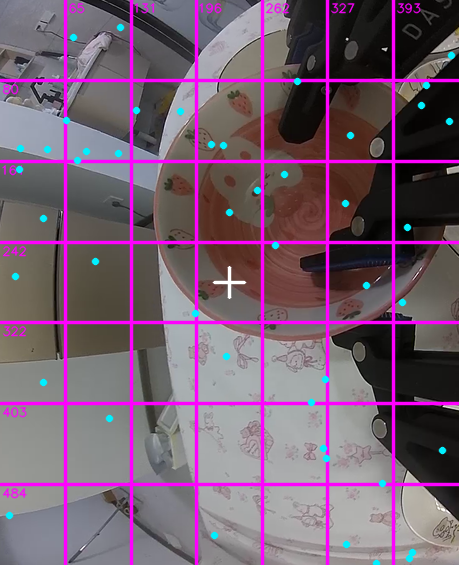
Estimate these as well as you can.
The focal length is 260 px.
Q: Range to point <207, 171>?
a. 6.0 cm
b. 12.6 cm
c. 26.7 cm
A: b. 12.6 cm
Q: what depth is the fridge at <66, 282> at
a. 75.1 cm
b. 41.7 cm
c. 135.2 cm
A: a. 75.1 cm
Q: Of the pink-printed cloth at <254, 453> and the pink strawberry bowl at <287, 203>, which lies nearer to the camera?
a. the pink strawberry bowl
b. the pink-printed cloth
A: a. the pink strawberry bowl
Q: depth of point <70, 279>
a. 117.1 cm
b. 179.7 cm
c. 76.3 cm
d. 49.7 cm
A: c. 76.3 cm
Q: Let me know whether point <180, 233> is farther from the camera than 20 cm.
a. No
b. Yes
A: a. No
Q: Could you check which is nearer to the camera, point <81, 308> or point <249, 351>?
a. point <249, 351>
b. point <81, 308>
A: a. point <249, 351>
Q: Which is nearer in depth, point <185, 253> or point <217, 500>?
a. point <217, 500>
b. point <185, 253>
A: b. point <185, 253>
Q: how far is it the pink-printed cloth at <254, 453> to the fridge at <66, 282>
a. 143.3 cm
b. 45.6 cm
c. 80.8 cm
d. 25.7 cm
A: c. 80.8 cm
